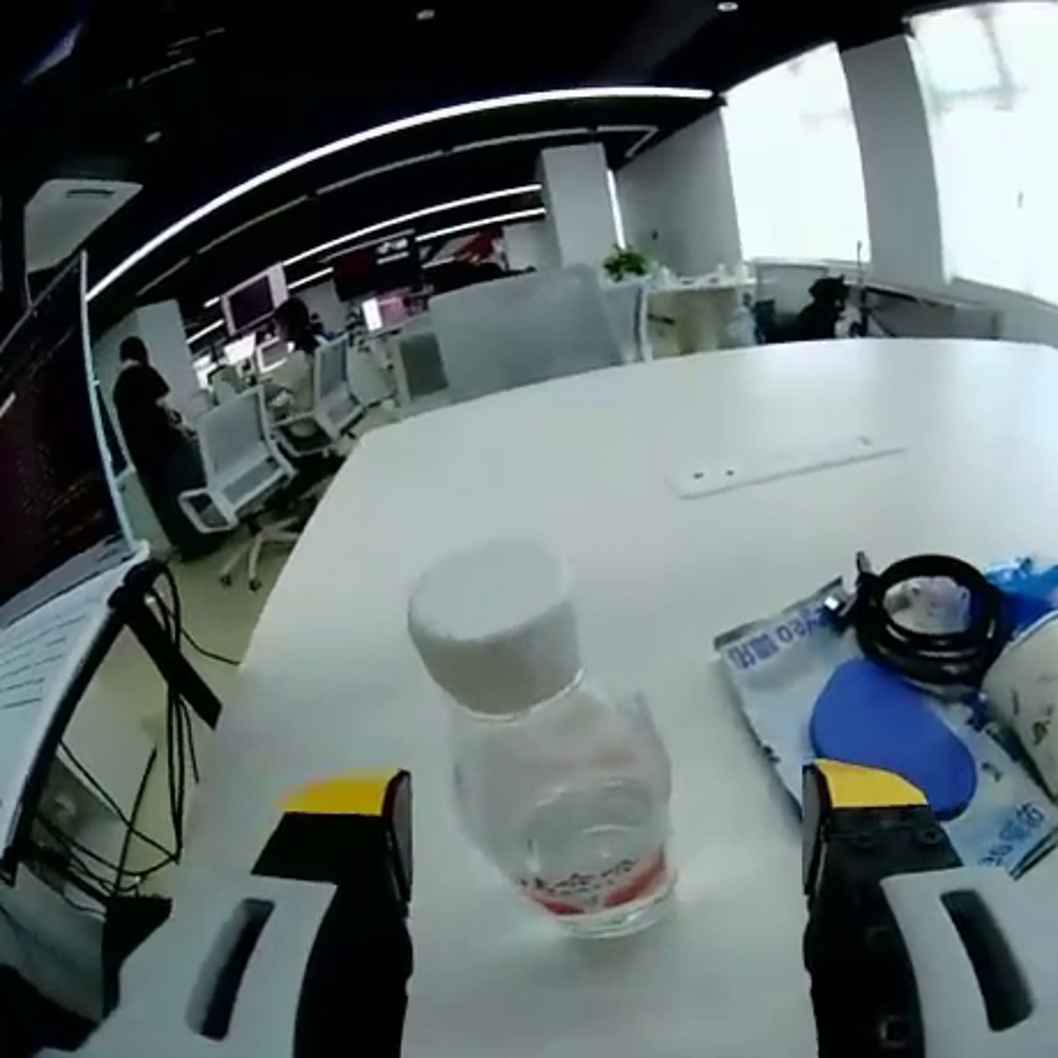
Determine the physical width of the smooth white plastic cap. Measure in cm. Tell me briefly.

The smooth white plastic cap: about 2.7 cm.

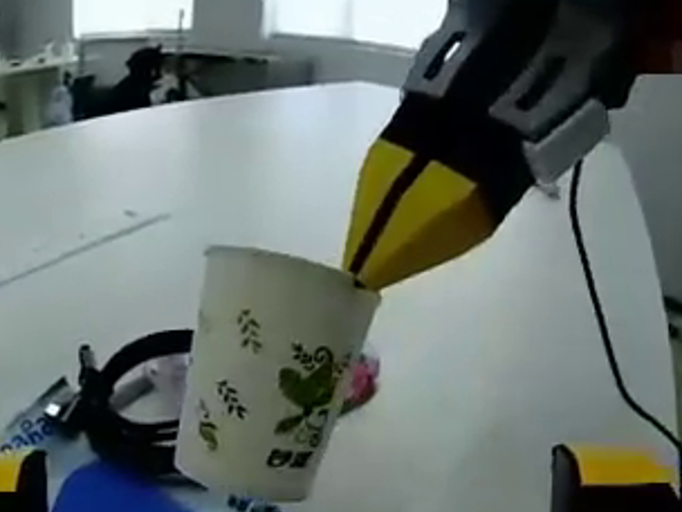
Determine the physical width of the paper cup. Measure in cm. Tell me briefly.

The paper cup: about 5.1 cm.

